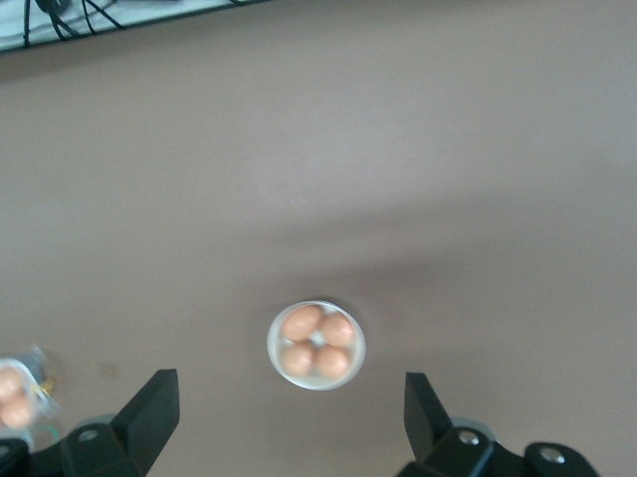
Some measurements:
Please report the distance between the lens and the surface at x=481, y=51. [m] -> 0.476 m
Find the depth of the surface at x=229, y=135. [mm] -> 510 mm
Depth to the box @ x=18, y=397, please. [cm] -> 54.2 cm
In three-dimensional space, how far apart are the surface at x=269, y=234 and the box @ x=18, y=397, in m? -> 0.427 m
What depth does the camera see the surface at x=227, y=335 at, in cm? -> 54.9 cm
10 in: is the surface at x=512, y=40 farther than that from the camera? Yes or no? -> Yes
